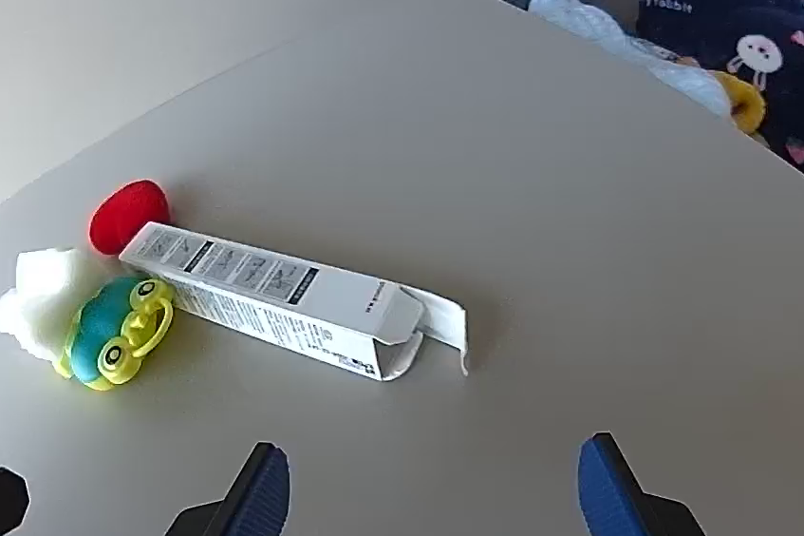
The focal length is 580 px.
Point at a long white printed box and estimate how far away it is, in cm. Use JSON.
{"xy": [363, 323], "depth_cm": 20.8}
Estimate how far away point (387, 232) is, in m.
0.271
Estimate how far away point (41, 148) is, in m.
0.343
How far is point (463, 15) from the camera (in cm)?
39.9
